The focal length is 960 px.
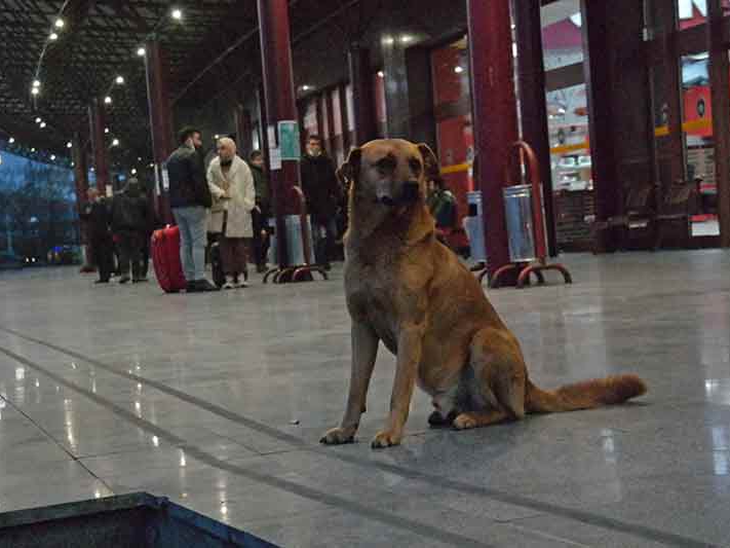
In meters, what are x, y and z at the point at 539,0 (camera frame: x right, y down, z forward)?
(2.92, -4.57, 16.03)

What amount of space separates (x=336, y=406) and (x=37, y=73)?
33.3 meters

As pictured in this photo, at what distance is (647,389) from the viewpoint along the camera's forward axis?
142 inches

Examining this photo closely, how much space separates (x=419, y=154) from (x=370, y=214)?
263 mm

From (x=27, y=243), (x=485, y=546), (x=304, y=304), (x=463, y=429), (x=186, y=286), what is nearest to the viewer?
(x=485, y=546)

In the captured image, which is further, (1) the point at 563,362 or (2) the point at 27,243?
(2) the point at 27,243

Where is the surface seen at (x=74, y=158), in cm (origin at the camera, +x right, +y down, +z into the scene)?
(-1370, -542, 4511)

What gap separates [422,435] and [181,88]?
34.9 meters

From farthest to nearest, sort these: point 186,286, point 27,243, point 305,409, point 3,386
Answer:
point 27,243, point 186,286, point 3,386, point 305,409

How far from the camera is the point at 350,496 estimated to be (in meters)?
2.60

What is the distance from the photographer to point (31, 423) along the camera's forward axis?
13.2ft

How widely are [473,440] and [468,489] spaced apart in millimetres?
620

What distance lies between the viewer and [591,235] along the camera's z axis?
651 inches

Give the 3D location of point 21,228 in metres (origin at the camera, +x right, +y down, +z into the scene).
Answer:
(-18.39, -2.41, 51.11)

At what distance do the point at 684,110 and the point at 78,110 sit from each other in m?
34.3

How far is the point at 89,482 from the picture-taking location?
9.54 feet

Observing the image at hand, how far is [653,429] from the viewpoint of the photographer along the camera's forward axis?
3148 millimetres

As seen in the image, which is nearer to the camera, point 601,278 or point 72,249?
point 601,278

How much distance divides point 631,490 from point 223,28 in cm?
2722

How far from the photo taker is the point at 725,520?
2136 millimetres

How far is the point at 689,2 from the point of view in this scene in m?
14.3

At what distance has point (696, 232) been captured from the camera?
1452 centimetres

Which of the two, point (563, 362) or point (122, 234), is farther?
point (122, 234)
